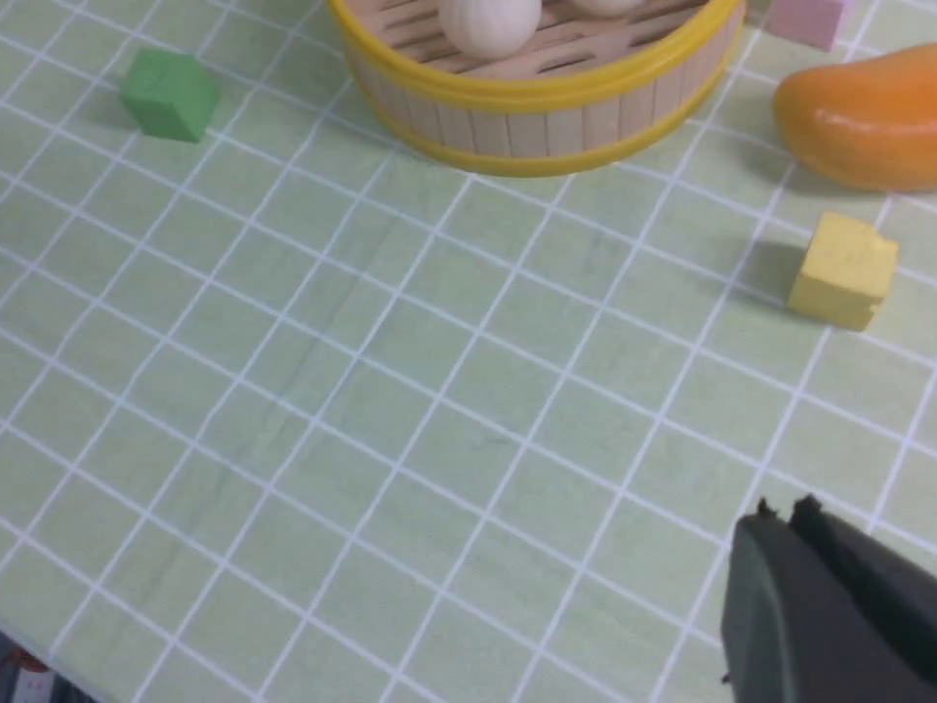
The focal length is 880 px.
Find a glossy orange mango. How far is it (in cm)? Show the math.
Location: (918, 118)
Opposite edges: (900, 51), (925, 189)
Span in the image = √((925 − 900)² + (189 − 51)²) = 140 px
Real span ≈ 6.5 cm
Distance = focal length × real span / span in the image = 880 × 6.5 / 140 = 40.9 cm
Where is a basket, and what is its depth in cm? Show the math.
Location: (549, 110)
Opposite edges: (360, 88), (712, 88)
Span in the image = 712 − 360 = 352 px
Real span ≈ 18.5 cm
Distance = focal length × real span / span in the image = 880 × 18.5 / 352 = 46.2 cm
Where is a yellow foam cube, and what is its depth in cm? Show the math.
Location: (840, 289)
Opposite edges: (827, 321), (866, 224)
Span in the image = √((866 − 827)² + (321 − 224)²) = 105 px
Real span ≈ 4.6 cm
Distance = focal length × real span / span in the image = 880 × 4.6 / 105 = 38.6 cm
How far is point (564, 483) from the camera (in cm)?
40.3
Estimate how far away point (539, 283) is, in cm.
44.4
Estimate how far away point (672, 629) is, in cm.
37.1
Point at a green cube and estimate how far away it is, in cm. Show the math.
Location: (168, 86)
Opposite edges: (122, 87), (215, 103)
Span in the image = √((215 − 122)² + (103 − 87)²) = 94 px
Real span ≈ 5.0 cm
Distance = focal length × real span / span in the image = 880 × 5.0 / 94 = 46.8 cm
